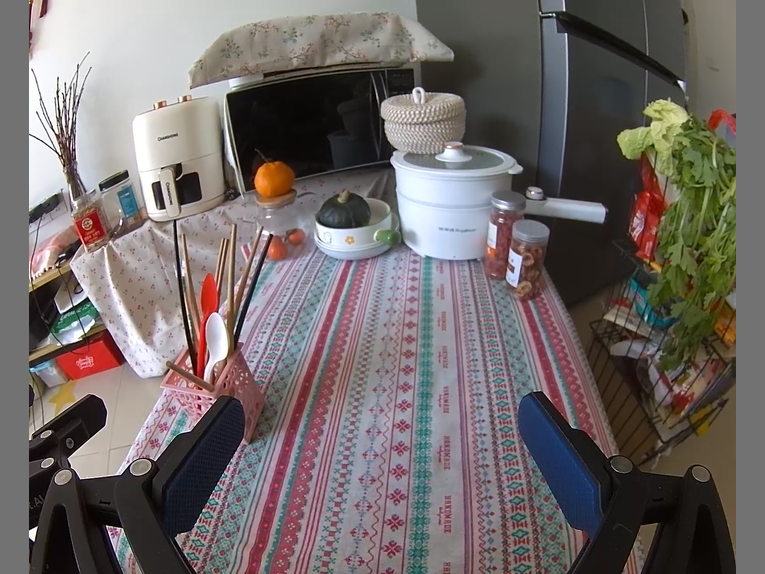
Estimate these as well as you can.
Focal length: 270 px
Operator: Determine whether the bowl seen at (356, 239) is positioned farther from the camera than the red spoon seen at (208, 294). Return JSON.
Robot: {"result": true}
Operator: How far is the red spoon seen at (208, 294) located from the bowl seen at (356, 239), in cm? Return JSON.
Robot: {"result_cm": 34.5}
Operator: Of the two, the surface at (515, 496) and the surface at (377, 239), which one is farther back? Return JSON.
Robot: {"result": "surface at (377, 239)"}
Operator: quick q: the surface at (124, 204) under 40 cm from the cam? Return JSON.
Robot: {"result": false}
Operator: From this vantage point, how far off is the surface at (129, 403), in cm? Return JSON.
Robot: {"result_cm": 72.2}
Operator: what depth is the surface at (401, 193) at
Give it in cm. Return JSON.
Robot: {"result_cm": 59.4}
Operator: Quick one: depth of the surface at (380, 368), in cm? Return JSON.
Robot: {"result_cm": 42.5}
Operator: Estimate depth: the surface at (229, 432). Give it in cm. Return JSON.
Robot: {"result_cm": 9.4}
